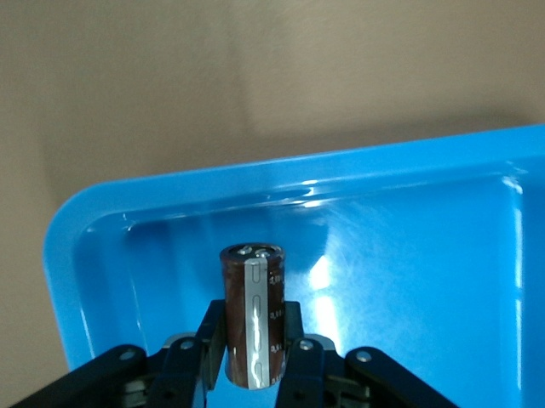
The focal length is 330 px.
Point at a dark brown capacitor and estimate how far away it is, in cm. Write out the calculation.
Pixel: (252, 265)
Edge pixels: (252, 243), (252, 388)
Size in the image = 388 - 243 = 145 px
Physical size: about 6.5 cm
Depth = focal length * physical size / size in the image = 330 * 6.5 / 145 = 14.8 cm
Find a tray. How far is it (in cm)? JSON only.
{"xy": [413, 241], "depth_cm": 18.1}
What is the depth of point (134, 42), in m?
0.158
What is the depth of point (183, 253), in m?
0.174
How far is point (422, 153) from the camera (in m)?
0.140
